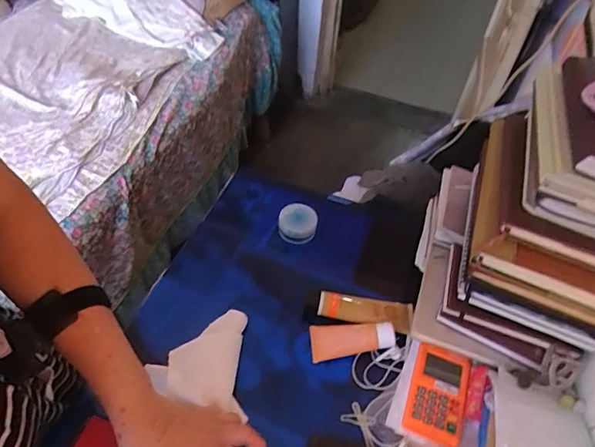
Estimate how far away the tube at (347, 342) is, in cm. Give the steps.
Edges: (310, 344), (395, 335)
Actual span ≈ 12.1 cm
Span in pixels = √((395 - 310)² + (344 - 335)²) = 85 px
Focal length ≈ 440 px
Distance = focal length · actual span / span in pixels = 440 · 12.1 / 85 = 62.6 cm
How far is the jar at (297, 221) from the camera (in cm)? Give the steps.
Edges: (297, 202), (297, 244)
Actual span ≈ 7.2 cm
Span in pixels = 244 - 202 = 42 px
Distance = focal length · actual span / span in pixels = 440 · 7.2 / 42 = 75.4 cm
